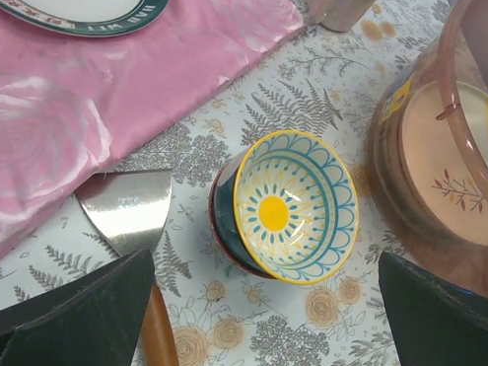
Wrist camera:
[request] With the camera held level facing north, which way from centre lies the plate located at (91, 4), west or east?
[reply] west
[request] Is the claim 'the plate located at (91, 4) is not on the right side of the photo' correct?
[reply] yes
